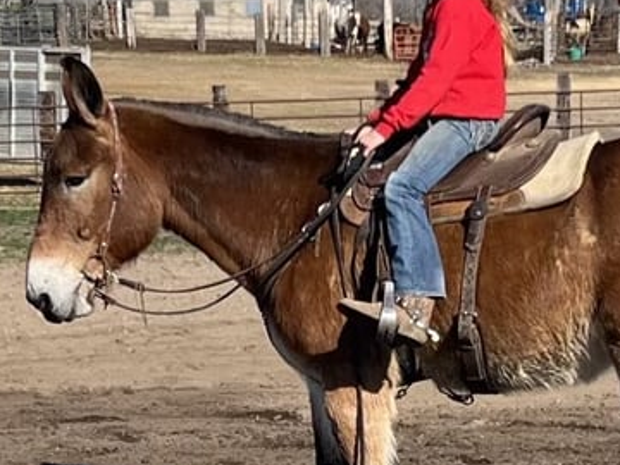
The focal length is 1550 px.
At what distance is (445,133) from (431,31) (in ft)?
1.23

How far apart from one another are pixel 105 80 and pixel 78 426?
104ft

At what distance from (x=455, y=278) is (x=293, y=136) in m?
1.00

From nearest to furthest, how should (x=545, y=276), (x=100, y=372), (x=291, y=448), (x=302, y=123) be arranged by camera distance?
(x=545, y=276) < (x=291, y=448) < (x=100, y=372) < (x=302, y=123)

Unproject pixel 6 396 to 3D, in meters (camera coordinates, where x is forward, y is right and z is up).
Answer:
(11.21, -2.15, -1.17)

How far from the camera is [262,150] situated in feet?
20.6

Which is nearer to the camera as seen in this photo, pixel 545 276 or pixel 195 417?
pixel 545 276

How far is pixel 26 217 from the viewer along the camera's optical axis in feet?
67.0

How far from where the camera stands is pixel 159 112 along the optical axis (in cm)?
633

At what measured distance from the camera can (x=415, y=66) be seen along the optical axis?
229 inches

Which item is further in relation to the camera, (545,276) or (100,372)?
(100,372)

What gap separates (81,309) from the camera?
607cm

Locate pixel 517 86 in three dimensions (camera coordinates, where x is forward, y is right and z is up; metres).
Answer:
(40.70, 5.46, 3.84)

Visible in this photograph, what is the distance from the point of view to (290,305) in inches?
234

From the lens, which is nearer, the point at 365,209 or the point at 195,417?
the point at 365,209

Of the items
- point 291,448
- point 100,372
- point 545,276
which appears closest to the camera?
point 545,276

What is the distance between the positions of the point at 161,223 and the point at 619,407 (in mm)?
4919

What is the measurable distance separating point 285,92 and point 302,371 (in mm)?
33587

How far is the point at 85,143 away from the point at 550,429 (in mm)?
4481

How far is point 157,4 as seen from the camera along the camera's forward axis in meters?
60.8

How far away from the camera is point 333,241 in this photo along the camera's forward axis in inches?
231

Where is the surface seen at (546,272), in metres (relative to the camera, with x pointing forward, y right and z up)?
(5.64, 0.87, -0.15)

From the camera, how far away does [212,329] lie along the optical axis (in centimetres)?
1345
